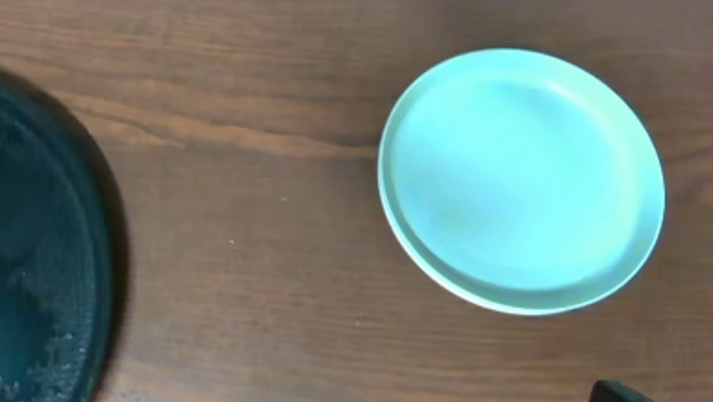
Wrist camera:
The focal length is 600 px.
1. Under 30 centimeters from the camera, the spot at x=402, y=17? Write 1 for yes and 0 for no.
0
2. Would you say the spot at x=219, y=356 sits under 20 centimeters away from the camera? Write 1 for yes and 0 for no.
0
3. If I'm looking through this camera, how far away is the spot at x=641, y=54?
It's about 49 centimeters away.
4. In this image, is the spot at x=21, y=78 over 20 centimeters away from the camera? Write 1 for yes and 0 for no.
1
